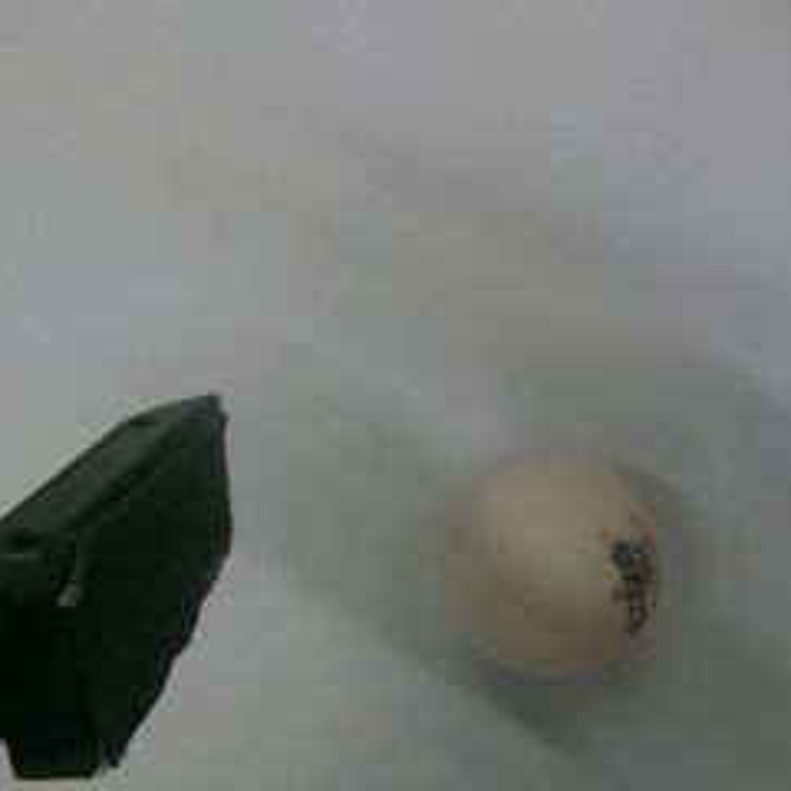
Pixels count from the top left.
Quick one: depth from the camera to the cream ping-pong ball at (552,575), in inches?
About 4.6 in
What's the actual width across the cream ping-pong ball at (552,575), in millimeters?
About 36 mm
